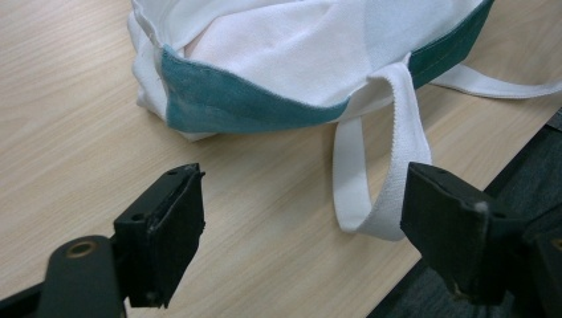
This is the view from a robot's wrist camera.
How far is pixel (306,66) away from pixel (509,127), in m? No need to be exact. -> ~0.17 meters
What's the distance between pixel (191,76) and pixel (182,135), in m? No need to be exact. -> ~0.08 meters
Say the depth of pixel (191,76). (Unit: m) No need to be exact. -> ~0.13 meters
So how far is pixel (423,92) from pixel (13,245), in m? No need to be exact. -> ~0.29 meters
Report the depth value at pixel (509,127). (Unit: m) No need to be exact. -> ~0.22 meters
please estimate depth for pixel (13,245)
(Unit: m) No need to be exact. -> ~0.16 meters
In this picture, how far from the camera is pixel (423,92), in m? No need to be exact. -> ~0.23 meters
